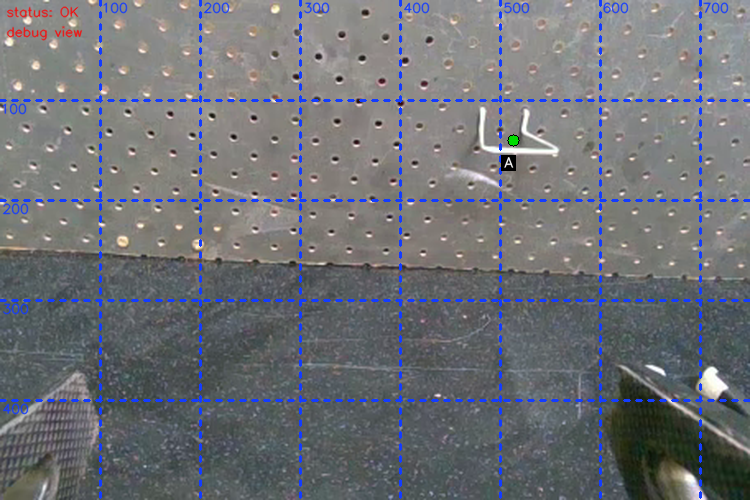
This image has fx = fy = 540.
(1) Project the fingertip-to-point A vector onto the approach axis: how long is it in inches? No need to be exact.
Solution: 10 inches
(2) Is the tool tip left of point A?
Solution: Yes
